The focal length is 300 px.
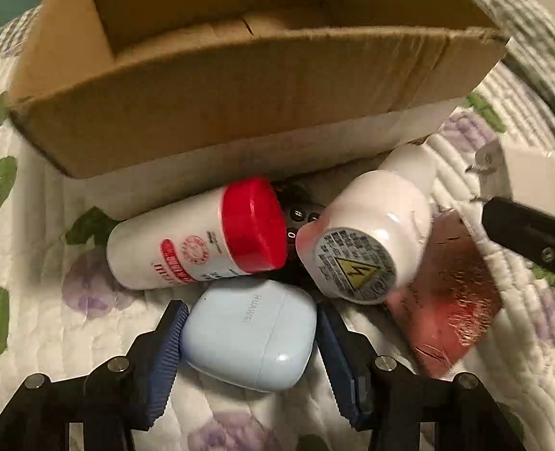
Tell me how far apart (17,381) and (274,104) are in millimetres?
169

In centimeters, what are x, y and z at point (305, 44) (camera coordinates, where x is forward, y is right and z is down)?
(7.1, 0.9, -5.0)

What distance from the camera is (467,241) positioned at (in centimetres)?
13.5

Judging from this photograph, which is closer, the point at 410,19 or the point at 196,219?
the point at 196,219

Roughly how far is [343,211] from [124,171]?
7.8 centimetres

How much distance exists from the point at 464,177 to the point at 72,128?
21.0 cm

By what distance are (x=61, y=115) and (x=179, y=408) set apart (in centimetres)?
11.5

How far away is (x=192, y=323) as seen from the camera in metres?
0.099

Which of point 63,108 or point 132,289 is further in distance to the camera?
point 132,289

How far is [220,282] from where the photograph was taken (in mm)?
114

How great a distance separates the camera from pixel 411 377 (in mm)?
69

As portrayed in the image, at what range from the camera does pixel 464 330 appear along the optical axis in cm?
12.5

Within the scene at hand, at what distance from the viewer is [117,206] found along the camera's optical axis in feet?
0.378

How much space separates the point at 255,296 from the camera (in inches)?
4.25

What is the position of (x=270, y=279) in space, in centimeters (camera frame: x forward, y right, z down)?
(11.9, -0.3, 2.2)

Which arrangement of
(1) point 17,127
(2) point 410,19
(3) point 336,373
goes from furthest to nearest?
(2) point 410,19, (3) point 336,373, (1) point 17,127

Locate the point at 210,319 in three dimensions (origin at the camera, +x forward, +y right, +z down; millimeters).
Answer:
(99, -24, 33)

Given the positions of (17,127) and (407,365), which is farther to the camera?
(407,365)

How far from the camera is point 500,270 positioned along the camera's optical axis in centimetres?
14.3

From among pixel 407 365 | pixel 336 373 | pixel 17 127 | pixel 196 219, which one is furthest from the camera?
pixel 407 365

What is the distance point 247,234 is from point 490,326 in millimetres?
151

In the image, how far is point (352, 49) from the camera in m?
0.078

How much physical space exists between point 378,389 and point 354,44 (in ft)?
0.326
